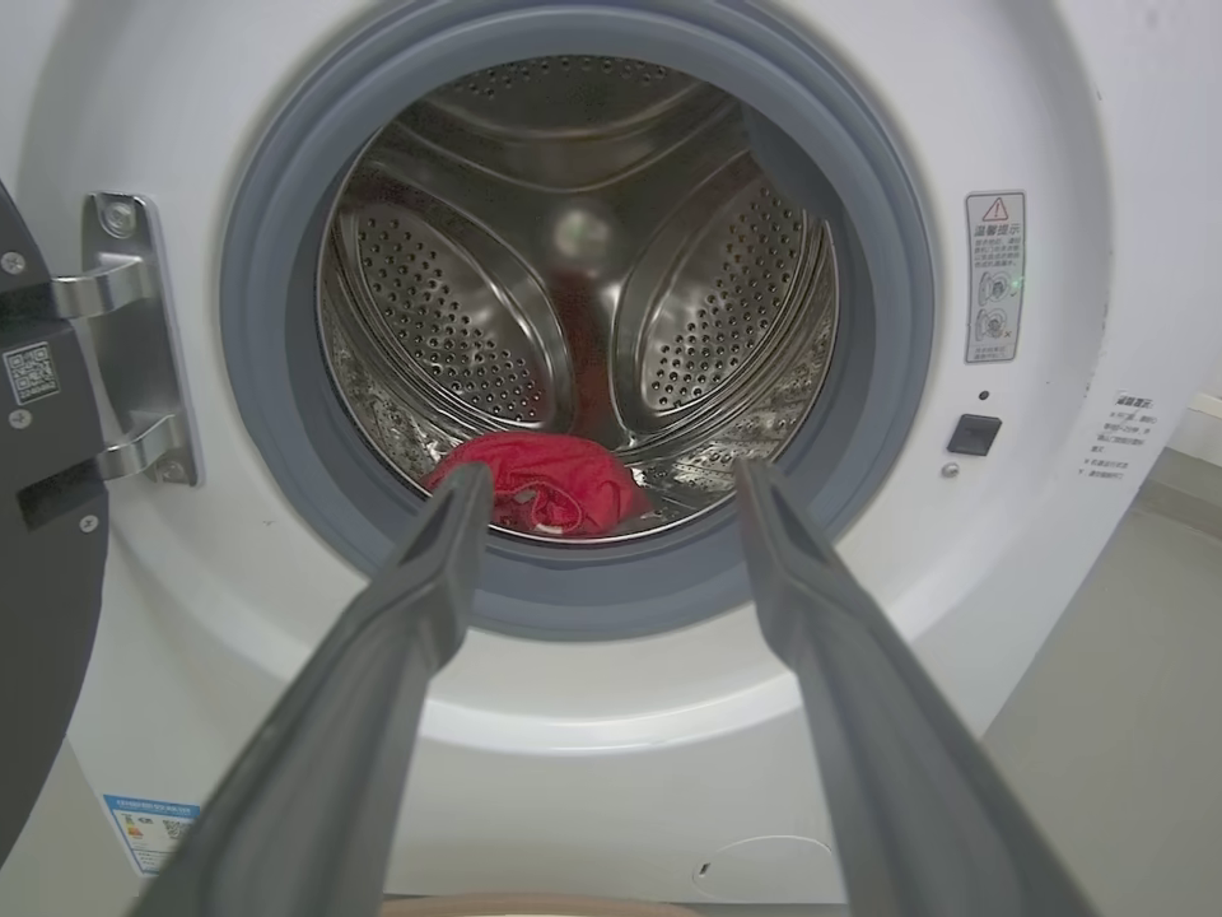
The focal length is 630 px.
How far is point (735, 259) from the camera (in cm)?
68.5
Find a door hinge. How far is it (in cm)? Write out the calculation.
Position in the image: (110, 301)
Endpoints: (92, 193), (141, 473)
Apparent size = sqrt((141 - 92)^2 + (473 - 193)^2) = 284 px
Real size: about 12.3 cm
Depth = focal length * real size / apparent size = 630 * 12.3 / 284 = 27.3 cm
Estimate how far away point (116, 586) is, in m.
0.327
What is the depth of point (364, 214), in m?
0.641
